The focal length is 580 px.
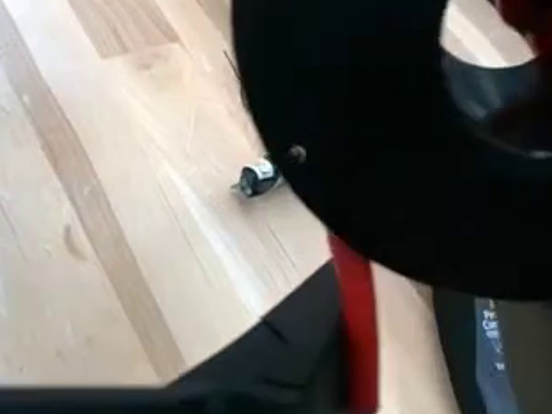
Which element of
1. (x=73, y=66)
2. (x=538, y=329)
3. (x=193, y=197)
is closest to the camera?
(x=538, y=329)

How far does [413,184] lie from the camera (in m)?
0.062

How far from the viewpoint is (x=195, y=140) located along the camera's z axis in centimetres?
29.5

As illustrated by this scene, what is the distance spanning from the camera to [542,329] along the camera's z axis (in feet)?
0.254

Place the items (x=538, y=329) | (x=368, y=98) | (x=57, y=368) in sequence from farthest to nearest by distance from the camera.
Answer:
(x=57, y=368) > (x=538, y=329) > (x=368, y=98)

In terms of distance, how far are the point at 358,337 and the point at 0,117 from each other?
252 millimetres

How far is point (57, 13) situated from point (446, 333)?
260mm

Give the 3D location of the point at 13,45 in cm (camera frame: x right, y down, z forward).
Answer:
(-12.9, -8.1, 30.6)

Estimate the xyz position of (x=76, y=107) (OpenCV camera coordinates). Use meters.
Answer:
(-0.094, -0.049, 0.294)

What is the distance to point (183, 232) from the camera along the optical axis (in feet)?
0.881

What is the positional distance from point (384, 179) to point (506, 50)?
362 mm

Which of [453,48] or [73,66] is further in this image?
[453,48]

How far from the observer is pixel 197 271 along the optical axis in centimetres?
26.0

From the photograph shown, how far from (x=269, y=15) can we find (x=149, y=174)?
0.762 ft

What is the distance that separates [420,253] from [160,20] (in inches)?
11.79

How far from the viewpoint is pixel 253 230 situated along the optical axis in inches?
10.80

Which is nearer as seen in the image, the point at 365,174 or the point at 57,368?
the point at 365,174

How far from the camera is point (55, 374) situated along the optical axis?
23.2cm

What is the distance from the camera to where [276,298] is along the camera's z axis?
0.259m

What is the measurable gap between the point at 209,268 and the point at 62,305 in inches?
2.30

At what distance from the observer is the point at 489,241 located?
2.50 inches

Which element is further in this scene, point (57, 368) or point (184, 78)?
point (184, 78)

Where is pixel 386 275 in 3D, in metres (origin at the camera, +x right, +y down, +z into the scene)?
(0.054, 0.033, 0.273)
